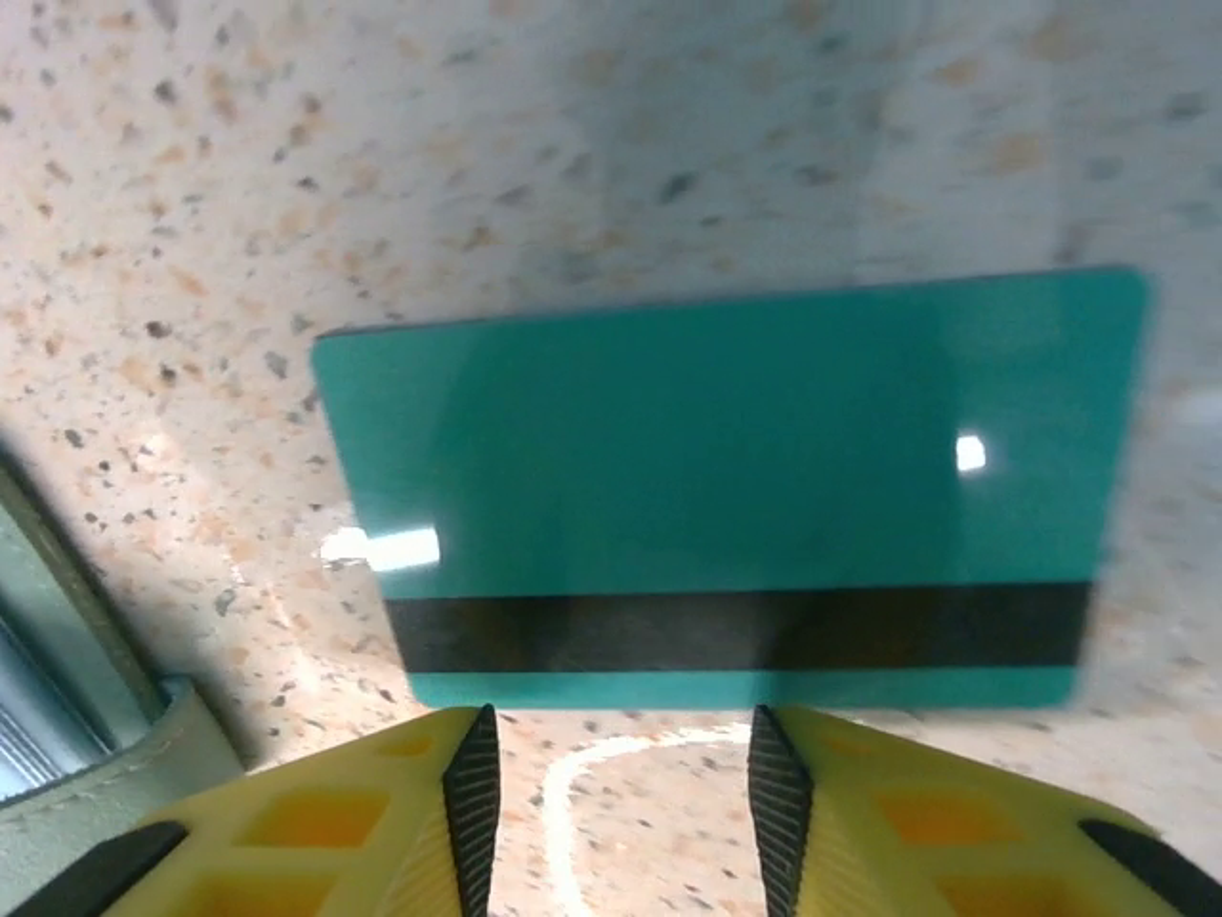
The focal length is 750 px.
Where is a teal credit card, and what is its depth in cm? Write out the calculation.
Position in the image: (804, 497)
Edge pixels: (365, 543), (1113, 483)
Apparent span = √((1113 - 365)² + (543 - 483)²) = 750 px
Physical span ≈ 8.5 cm
Depth = focal length × physical span / apparent span = 750 × 8.5 / 750 = 8.5 cm
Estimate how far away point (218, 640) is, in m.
0.105
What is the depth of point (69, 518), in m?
0.098
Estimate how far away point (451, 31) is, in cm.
6.7
